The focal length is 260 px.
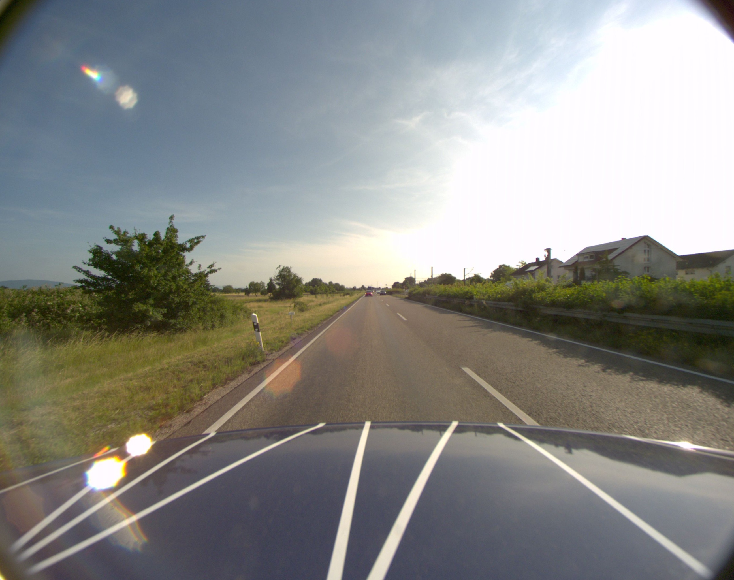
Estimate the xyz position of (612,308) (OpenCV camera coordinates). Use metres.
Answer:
(6.38, 0.41, 6.73)

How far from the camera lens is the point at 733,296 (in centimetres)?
545

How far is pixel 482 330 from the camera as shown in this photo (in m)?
9.82

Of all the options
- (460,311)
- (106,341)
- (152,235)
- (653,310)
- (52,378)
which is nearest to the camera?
(653,310)

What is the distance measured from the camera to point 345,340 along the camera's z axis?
346 inches

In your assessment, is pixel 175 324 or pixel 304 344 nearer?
pixel 304 344

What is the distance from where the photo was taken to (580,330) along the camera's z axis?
8229 mm

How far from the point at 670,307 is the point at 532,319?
4.77m

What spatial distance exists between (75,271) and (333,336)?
12613mm

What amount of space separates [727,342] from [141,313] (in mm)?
17208

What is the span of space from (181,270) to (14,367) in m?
6.82

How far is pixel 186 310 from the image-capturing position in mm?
13870

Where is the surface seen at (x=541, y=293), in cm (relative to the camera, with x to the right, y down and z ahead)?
(724, 2, 1079)

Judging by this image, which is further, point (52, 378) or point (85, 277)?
point (85, 277)

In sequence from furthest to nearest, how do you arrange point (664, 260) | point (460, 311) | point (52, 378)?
point (664, 260)
point (460, 311)
point (52, 378)

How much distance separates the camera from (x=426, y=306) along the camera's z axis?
23.8 m

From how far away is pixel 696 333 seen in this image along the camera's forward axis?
5149 mm

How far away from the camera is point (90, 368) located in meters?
8.58

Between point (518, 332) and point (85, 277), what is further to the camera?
point (85, 277)

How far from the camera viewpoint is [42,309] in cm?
1544

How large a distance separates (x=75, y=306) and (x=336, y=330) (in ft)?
56.1

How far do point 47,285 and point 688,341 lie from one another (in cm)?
3049

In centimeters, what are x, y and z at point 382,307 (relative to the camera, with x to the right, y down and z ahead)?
(124, 136, 2305)
